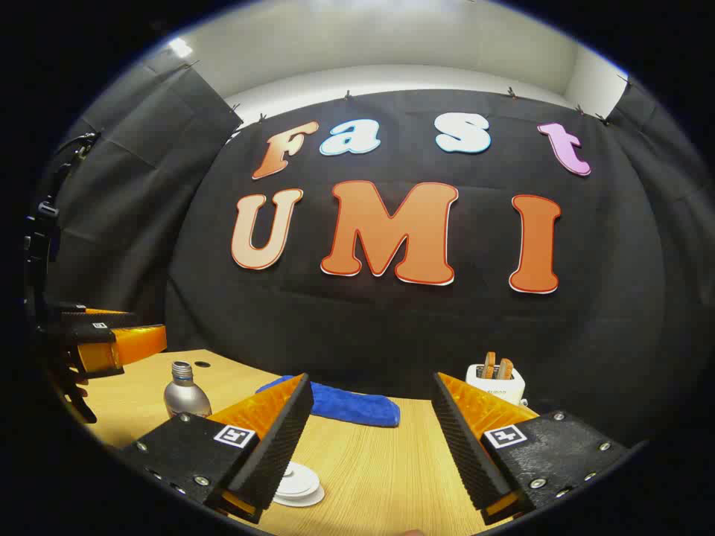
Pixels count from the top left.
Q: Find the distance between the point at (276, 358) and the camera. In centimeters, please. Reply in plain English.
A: The point at (276, 358) sits 66.0 cm from the camera.
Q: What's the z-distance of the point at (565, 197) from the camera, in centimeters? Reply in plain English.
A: The distance between the lens and the point at (565, 197) is 47.3 cm.
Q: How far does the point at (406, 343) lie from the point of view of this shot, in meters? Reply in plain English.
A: The z-distance from the camera to the point at (406, 343) is 0.581 m.
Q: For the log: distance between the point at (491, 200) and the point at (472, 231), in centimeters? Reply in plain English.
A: In the real scene, the point at (491, 200) and the point at (472, 231) are separated by 12.1 cm, point to point.
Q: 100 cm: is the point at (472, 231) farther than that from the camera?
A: no
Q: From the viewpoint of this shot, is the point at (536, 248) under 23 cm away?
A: no
